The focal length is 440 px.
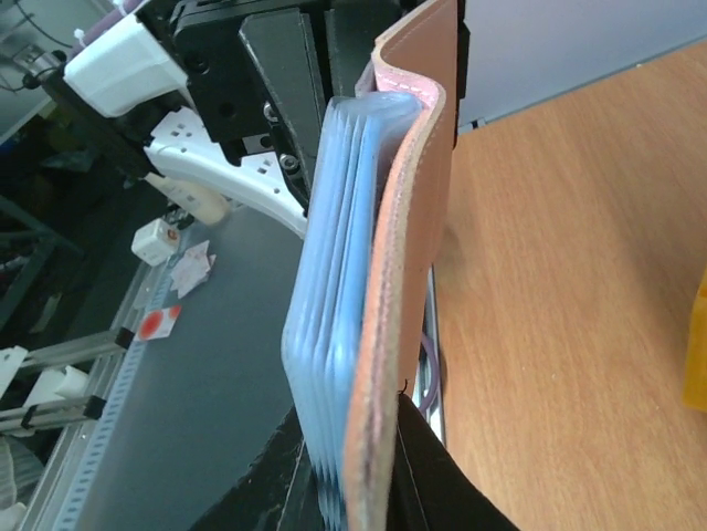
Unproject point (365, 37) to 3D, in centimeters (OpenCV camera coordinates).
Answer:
(0.4, -6.3, 12.2)

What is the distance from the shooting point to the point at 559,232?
433mm

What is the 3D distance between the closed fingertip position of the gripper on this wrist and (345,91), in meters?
0.08

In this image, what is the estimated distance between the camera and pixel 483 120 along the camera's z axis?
2.102ft

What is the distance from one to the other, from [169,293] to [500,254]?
538 millimetres

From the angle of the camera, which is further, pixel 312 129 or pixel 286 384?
pixel 286 384

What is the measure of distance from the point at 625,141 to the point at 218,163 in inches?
16.72

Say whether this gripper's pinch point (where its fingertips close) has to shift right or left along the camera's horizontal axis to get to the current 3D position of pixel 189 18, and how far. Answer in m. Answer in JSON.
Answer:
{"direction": "left", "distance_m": 0.051}

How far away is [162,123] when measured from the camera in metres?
0.43

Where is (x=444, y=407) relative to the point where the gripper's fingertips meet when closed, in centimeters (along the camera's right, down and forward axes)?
(8.4, 9.6, 29.2)

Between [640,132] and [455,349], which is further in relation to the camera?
[640,132]

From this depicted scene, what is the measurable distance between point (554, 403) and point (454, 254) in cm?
19.0

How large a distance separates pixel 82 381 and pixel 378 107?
790 mm

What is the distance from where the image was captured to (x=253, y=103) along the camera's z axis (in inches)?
6.18

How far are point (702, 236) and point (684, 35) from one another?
356 mm

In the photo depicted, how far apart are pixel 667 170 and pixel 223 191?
438 millimetres

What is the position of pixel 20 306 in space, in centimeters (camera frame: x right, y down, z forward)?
(-232.7, 31.5, 302.9)

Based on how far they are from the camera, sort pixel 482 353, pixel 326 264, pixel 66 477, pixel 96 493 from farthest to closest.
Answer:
pixel 66 477, pixel 96 493, pixel 482 353, pixel 326 264

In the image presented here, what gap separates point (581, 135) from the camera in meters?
0.49

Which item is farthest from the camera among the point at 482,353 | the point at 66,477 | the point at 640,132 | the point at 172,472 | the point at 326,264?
the point at 66,477

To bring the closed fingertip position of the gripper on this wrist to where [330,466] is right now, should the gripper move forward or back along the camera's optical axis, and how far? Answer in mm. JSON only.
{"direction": "back", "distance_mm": 35}

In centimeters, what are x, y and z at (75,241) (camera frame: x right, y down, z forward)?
(-231.7, -17.4, 363.2)

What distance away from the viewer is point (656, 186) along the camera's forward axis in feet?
1.35

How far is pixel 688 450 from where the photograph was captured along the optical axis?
287 mm

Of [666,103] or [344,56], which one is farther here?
[666,103]

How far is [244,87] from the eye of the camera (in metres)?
0.15

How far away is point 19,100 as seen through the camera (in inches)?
27.68
